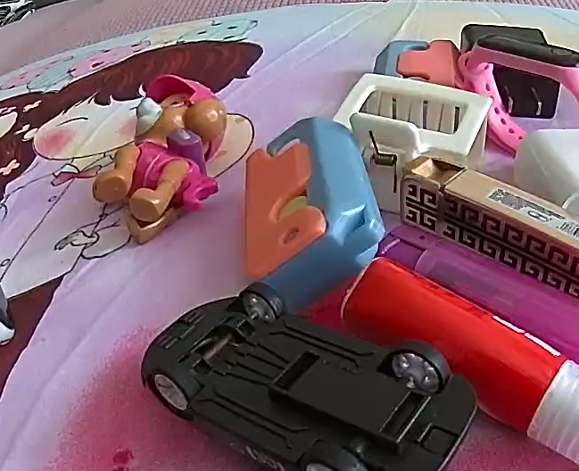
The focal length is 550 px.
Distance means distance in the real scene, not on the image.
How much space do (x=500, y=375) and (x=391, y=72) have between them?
6.60 inches

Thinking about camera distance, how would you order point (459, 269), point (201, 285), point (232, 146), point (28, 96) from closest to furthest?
point (459, 269) < point (201, 285) < point (232, 146) < point (28, 96)

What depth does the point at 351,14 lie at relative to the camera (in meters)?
0.371

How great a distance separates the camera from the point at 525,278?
14.1 cm

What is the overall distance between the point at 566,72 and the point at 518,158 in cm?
3.7

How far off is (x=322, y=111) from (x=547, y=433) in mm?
181

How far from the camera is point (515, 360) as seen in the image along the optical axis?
4.28 inches

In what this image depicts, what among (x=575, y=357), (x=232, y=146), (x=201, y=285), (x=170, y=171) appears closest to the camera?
(x=575, y=357)

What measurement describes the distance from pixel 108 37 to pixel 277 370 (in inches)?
20.05

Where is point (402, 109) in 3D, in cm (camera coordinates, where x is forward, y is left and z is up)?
(19.8, -3.9, 4.8)

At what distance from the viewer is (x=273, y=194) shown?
0.160 m

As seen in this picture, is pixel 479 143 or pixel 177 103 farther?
pixel 177 103

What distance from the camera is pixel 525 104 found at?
22.4cm

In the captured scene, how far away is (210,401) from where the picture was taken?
111mm

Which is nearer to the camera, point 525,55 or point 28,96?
point 525,55

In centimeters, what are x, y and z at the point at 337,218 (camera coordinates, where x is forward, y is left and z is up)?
(13.7, -1.2, 0.4)

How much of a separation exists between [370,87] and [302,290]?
0.320 feet

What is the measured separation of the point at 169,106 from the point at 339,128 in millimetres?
79

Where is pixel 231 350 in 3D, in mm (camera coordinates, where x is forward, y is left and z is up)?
(119, 13, -25)

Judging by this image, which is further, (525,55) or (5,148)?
(5,148)

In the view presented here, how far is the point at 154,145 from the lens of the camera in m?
0.204

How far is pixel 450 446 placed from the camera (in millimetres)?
93

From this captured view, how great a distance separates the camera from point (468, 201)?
151mm
